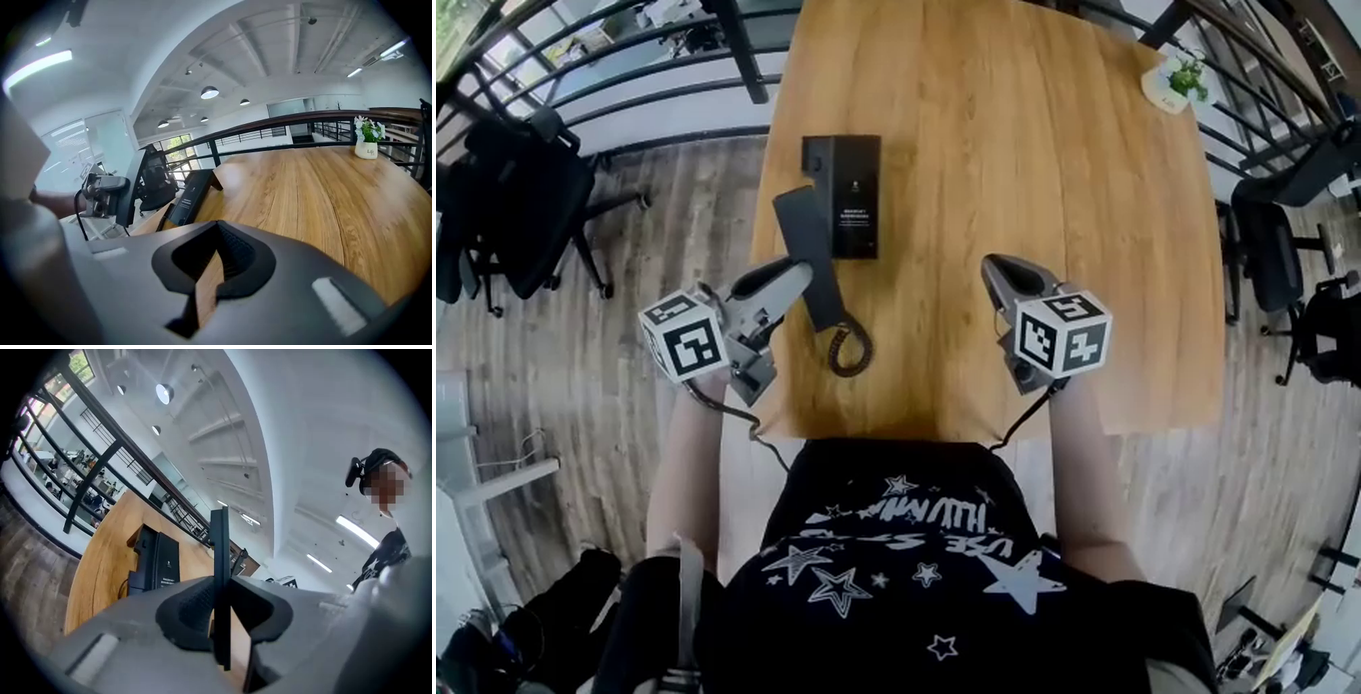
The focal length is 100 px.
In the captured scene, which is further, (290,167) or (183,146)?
(183,146)

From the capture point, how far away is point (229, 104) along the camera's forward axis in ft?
15.12

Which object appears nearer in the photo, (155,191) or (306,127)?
(155,191)

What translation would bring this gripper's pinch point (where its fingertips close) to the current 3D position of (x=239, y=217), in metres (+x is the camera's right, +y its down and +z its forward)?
(0.062, 0.061, 0.133)

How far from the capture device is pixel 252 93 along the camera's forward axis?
153.51 inches

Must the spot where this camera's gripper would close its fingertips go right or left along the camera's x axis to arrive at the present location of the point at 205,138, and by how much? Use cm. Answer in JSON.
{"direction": "left", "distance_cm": 12.5}

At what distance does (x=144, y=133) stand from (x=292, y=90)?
21.985 feet

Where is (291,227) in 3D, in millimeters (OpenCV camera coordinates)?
(148, 113, 166)

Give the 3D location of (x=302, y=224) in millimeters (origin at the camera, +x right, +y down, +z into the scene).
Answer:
(173, 107, 160)

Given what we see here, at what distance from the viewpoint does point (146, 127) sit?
3.70 meters

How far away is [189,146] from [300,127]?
5.42 meters

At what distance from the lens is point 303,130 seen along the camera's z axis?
3934mm

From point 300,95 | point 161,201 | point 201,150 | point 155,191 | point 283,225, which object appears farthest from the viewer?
point 201,150

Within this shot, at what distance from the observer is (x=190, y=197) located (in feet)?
0.94

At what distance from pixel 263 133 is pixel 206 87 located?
356.5 centimetres

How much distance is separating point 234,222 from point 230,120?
568.0 cm

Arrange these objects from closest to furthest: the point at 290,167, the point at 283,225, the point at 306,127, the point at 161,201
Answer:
1. the point at 283,225
2. the point at 290,167
3. the point at 161,201
4. the point at 306,127

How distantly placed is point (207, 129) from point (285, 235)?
6407 mm

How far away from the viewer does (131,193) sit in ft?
0.61

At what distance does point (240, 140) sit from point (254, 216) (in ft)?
17.79

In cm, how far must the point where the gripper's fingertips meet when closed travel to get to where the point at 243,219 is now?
15.3

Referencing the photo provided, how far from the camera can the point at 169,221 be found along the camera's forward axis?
28.4 cm

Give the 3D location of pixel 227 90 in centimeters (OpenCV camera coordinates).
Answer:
(45.8, -378.9, 401.0)

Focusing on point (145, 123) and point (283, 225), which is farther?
point (145, 123)

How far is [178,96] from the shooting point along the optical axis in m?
3.45

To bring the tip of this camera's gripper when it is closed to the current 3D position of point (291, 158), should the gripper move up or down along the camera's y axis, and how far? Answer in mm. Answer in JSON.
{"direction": "up", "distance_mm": 120}

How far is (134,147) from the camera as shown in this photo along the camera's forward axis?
183.8 cm
